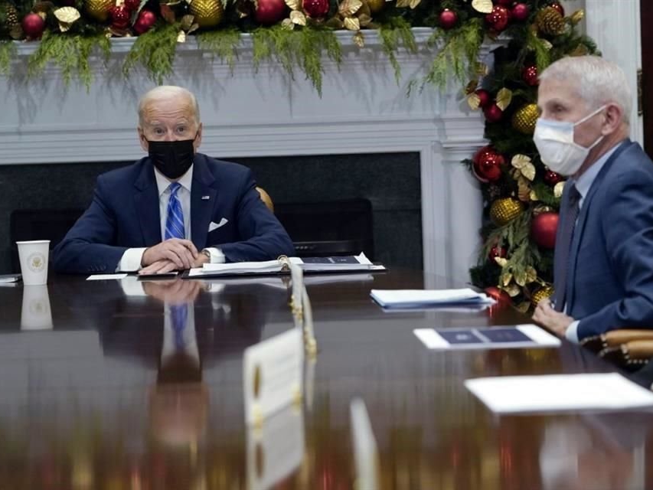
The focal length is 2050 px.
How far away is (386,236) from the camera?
921 centimetres

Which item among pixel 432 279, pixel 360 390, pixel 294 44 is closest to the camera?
pixel 360 390

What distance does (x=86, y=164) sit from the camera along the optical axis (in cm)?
905

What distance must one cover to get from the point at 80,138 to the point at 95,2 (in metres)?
0.81

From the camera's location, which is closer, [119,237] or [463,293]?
[463,293]

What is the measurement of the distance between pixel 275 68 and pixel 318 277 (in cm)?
384

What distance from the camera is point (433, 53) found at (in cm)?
878

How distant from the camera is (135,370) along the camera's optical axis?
279cm

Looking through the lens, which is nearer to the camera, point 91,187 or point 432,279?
point 432,279

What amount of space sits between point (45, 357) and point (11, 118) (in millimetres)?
5943

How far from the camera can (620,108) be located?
4.32 metres

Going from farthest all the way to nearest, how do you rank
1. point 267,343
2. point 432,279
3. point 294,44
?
point 294,44 → point 432,279 → point 267,343

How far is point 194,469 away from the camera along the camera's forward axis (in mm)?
1865

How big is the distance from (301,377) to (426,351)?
383mm

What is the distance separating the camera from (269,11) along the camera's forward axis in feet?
27.5

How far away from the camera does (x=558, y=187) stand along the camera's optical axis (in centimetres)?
822

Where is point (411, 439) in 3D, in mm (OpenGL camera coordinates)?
(84, -192, -2037)

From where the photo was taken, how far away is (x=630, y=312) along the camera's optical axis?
369 centimetres

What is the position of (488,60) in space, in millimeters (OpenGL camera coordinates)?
(699, 797, -8858)

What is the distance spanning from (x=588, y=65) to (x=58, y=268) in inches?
84.8

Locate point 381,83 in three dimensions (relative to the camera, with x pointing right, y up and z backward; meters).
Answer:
(0.24, 0.70, -8.92)

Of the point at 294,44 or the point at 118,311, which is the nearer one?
the point at 118,311

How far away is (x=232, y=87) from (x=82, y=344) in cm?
567
